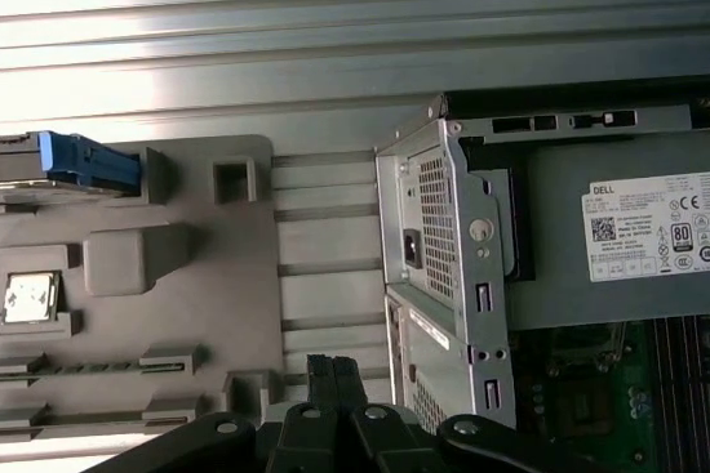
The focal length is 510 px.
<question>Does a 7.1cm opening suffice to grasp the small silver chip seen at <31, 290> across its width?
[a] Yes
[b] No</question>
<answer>a</answer>
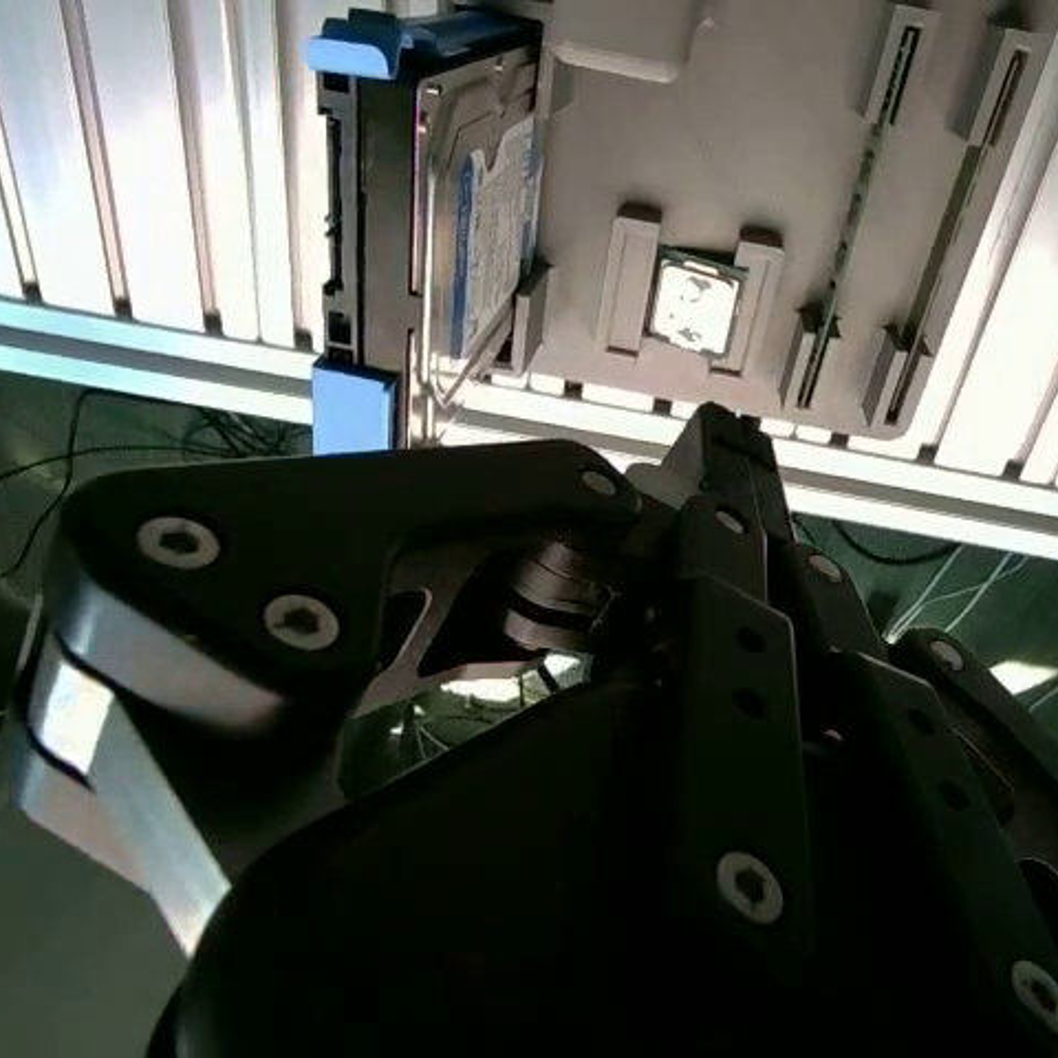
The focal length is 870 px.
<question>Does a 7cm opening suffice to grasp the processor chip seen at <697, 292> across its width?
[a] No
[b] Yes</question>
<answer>b</answer>
